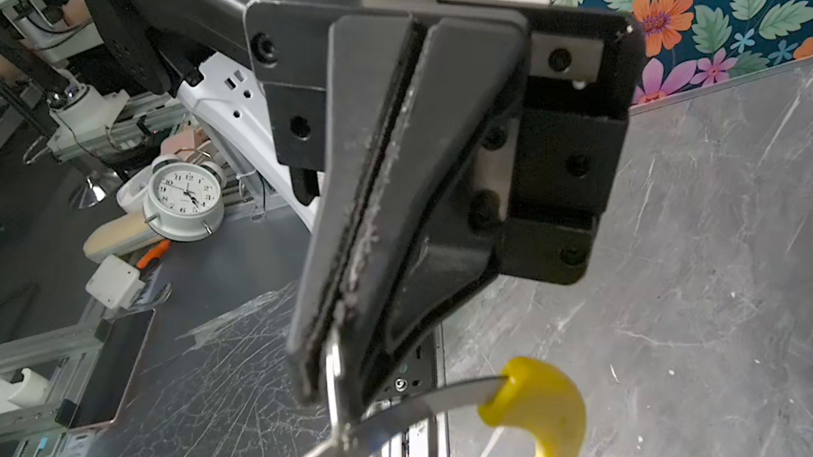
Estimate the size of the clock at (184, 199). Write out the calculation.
Real size ~ 11.9 cm
Edge pixels: (178, 241), (191, 163)
Apparent size = sqrt((191 - 178)**2 + (241 - 163)**2) = 79 px
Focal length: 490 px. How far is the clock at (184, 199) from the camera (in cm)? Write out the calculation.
Depth = focal length * real size / apparent size = 490 * 11.9 / 79 = 73.8 cm
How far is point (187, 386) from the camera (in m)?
0.624
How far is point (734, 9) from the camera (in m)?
0.683
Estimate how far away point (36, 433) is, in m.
0.655
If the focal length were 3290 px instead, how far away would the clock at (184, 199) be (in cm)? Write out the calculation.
Depth = focal length * real size / apparent size = 3290 * 11.9 / 79 = 495.6 cm
